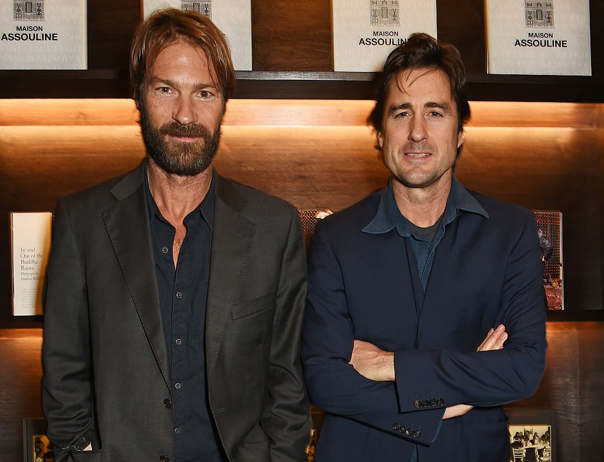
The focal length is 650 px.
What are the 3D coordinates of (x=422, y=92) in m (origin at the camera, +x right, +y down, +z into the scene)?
(0.37, -0.43, 2.00)

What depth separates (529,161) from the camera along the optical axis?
112 inches

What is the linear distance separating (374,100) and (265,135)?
526 mm

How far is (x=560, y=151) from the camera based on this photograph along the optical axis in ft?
9.32

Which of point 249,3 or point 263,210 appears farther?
point 249,3

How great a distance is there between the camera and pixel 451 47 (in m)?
2.11

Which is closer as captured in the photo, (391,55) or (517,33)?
(391,55)

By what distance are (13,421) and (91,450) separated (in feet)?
3.58

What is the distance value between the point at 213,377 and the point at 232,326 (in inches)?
5.8

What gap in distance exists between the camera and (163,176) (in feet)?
6.35

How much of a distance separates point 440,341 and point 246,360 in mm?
558

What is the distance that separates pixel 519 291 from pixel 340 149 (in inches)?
43.8

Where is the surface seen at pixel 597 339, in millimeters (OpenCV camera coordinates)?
(1217, 446, 2670)

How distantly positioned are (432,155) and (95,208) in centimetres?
101

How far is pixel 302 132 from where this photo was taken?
275cm

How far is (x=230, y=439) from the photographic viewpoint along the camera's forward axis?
1762 mm

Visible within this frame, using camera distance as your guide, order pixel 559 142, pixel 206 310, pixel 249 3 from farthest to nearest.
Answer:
pixel 559 142
pixel 249 3
pixel 206 310

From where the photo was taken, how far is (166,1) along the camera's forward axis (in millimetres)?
2316

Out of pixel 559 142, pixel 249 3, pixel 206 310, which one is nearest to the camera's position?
pixel 206 310

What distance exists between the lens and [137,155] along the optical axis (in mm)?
2711

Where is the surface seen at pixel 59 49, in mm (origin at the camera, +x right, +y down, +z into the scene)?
(-883, -660, 2355)

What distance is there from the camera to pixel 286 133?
2.74 metres

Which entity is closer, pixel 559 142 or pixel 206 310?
pixel 206 310
